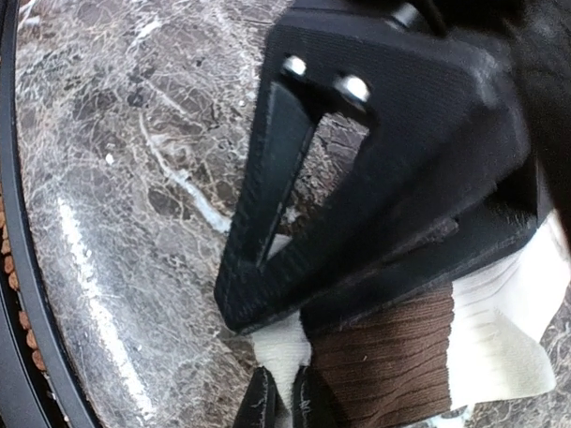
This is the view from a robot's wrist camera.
Tell me the distance from the viewpoint to the spot at [67, 135]. [mm]
The camera is 117 mm from the spot at [67, 135].
Need the farther of the spot at [159, 355] and the spot at [206, 225] from the camera.
Looks like the spot at [206, 225].
Does the spot at [109, 16] or the spot at [97, 310] sit farther from the camera?
That's the spot at [109, 16].
Report the depth value at the spot at [21, 219]. [mm]
I'd say 99 mm.
